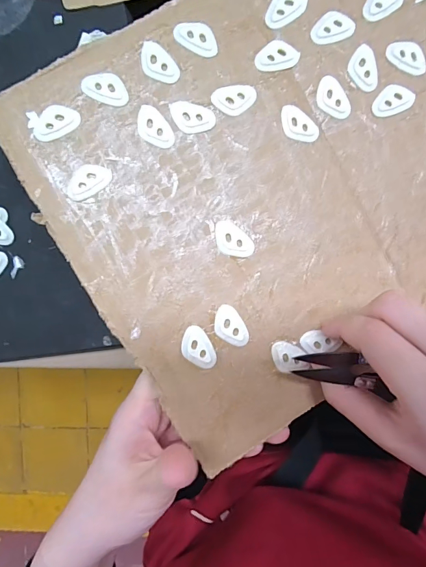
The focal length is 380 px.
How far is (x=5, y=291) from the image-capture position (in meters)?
0.26

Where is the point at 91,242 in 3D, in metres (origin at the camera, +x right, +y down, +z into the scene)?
(-0.068, -0.023, 0.214)

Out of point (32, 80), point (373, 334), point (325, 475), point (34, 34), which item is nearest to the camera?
point (373, 334)

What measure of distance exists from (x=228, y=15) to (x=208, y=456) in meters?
0.26

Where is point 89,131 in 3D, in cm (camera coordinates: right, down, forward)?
(-7.0, -8.6, 21.3)

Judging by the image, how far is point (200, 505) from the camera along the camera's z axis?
0.36 m

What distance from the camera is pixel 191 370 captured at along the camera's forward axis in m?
0.22

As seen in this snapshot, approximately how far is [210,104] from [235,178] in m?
0.04

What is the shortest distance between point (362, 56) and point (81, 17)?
7.04 inches

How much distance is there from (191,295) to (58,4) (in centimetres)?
21.0

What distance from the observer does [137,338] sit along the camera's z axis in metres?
0.22

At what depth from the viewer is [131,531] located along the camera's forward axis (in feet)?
0.66

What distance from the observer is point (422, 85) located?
0.23m

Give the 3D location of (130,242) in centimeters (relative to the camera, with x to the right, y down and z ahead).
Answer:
(-4.7, -2.3, 21.7)

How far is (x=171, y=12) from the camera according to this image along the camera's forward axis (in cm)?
21.4

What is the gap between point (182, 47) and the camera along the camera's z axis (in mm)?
215

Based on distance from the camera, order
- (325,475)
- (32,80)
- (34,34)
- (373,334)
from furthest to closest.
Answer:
1. (325,475)
2. (34,34)
3. (32,80)
4. (373,334)

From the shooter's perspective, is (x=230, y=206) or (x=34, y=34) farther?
(x=34, y=34)

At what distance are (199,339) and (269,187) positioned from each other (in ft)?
0.33

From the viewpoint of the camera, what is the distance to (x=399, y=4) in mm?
223

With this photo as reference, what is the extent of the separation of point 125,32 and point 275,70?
8.8cm
